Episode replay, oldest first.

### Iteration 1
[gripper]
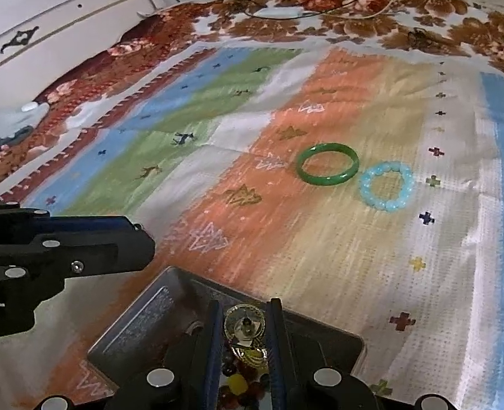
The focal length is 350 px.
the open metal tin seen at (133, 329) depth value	20.6 cm.
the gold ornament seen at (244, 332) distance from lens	11.9 cm.
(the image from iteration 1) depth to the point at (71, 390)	21.8 cm.

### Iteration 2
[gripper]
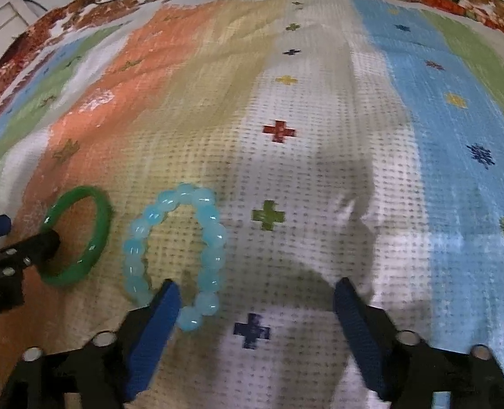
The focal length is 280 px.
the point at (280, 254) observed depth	12.4 cm.
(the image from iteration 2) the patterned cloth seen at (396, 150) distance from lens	14.3 cm.
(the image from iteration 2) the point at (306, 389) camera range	9.1 cm.
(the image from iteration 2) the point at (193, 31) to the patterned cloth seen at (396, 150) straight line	28.4 cm.
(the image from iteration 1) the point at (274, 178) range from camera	39.2 cm.
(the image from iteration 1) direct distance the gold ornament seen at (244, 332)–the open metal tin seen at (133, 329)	11.9 cm.
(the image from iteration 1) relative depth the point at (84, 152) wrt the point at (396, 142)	12.9 cm.
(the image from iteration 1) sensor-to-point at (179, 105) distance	58.4 cm.
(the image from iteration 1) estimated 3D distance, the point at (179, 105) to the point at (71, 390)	48.6 cm.
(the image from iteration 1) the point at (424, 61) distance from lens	59.2 cm.
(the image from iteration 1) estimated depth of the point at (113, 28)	105.1 cm.
